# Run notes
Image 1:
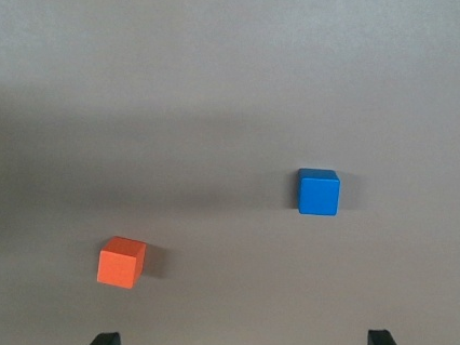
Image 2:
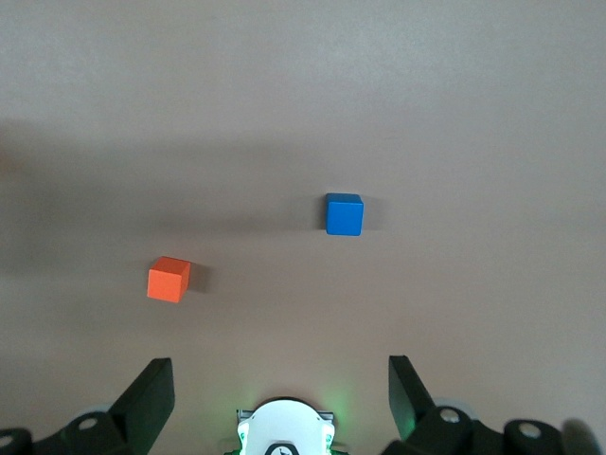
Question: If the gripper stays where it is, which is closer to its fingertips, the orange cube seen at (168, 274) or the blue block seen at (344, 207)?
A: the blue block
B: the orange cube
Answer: A

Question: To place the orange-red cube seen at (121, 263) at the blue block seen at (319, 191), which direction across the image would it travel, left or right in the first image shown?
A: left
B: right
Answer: B

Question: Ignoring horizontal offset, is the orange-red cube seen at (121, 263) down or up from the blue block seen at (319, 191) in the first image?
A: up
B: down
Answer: B

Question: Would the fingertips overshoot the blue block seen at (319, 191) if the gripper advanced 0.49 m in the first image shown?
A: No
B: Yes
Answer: B

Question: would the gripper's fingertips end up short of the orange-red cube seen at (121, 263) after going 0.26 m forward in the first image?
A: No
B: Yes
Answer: B

